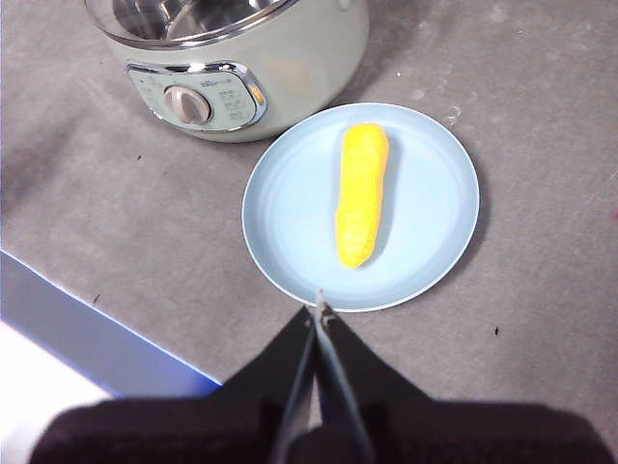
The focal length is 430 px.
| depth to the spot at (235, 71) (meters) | 0.35 |
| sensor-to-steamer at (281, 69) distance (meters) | 0.36 |
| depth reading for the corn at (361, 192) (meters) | 0.36 |
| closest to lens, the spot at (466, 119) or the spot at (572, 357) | spot at (572, 357) |
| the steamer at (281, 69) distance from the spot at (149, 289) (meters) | 0.23 |
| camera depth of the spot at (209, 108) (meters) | 0.37 |
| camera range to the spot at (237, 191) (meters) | 0.43 |
